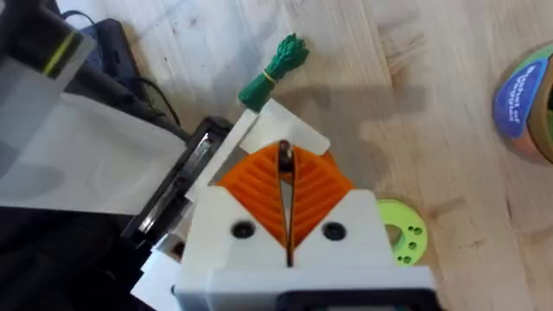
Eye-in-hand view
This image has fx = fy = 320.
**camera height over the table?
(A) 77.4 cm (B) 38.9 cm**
(B) 38.9 cm

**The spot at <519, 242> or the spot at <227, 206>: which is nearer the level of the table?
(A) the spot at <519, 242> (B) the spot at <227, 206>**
(A) the spot at <519, 242>

